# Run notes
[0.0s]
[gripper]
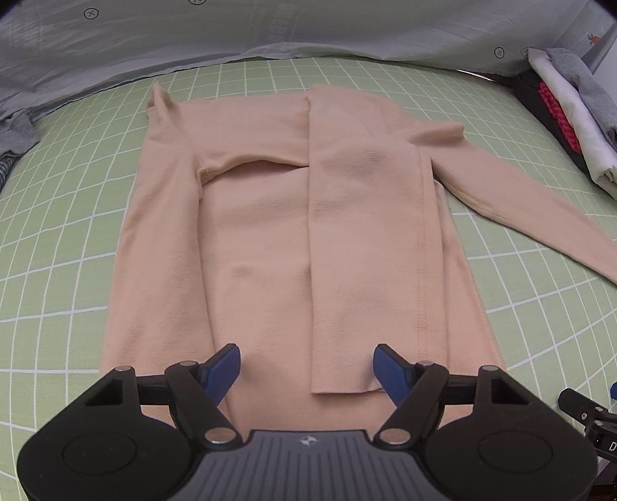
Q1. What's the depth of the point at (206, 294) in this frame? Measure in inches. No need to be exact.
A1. 7

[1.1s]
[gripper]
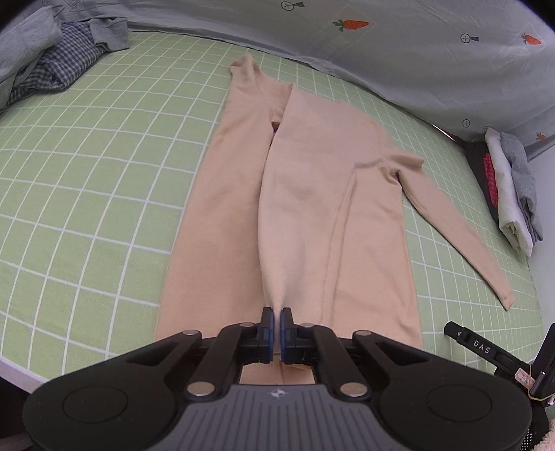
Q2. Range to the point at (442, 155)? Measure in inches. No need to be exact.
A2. 20

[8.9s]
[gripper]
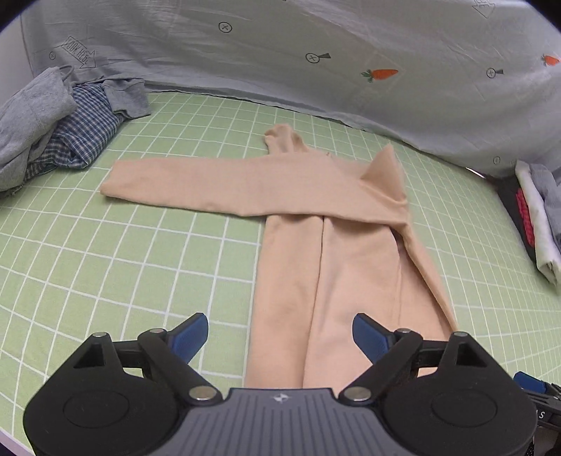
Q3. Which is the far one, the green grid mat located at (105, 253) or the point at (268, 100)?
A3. point at (268, 100)

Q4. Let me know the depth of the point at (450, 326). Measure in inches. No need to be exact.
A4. 11

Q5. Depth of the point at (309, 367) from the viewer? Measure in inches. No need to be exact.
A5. 8

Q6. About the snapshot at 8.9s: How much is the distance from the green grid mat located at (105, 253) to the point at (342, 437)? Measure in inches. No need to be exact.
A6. 11

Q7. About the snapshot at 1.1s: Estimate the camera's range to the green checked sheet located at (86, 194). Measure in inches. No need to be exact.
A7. 8

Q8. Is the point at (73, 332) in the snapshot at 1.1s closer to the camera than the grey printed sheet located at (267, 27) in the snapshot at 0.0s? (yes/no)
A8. Yes

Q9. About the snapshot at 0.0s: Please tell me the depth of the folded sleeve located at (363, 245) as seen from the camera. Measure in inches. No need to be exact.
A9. 8

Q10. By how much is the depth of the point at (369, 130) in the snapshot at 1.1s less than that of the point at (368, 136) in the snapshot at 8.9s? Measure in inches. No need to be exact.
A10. 4

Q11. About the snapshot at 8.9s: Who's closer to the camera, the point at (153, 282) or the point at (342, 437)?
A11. point at (342, 437)

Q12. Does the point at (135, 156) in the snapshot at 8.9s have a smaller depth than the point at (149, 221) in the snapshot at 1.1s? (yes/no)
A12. No

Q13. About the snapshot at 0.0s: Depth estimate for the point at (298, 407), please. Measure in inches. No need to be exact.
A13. 6

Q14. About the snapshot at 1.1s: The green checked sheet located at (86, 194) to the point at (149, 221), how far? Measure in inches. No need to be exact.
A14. 3

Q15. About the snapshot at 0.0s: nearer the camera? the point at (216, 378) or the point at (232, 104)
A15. point at (216, 378)

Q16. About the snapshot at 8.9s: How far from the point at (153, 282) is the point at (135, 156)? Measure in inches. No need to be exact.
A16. 9

